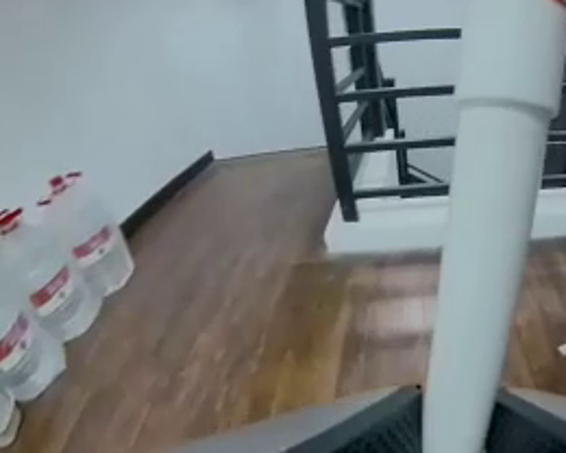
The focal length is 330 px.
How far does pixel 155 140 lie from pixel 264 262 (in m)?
1.336

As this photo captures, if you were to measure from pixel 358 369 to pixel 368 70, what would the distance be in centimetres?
166.6

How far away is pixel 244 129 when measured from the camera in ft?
11.071

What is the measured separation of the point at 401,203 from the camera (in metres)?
1.319

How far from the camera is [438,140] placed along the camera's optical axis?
1.039 metres

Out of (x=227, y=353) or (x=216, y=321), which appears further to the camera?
(x=216, y=321)

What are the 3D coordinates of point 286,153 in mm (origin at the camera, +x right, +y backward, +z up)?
(8, -2566, 543)

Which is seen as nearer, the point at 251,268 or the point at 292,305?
the point at 292,305

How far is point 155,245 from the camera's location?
186.6 cm

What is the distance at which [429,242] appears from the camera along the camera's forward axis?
1.176 meters

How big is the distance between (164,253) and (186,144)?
3.586 ft

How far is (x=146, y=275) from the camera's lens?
5.346 feet

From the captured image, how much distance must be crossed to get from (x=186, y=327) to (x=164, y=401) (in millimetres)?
291

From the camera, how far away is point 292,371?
0.928m

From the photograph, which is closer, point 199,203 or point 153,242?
point 153,242

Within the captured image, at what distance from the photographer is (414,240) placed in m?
1.197

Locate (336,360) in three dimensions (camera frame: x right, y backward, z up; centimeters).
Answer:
(12.8, -90.4, -37.6)

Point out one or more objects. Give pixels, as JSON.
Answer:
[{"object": "white plastic broom pole", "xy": [497, 170]}]
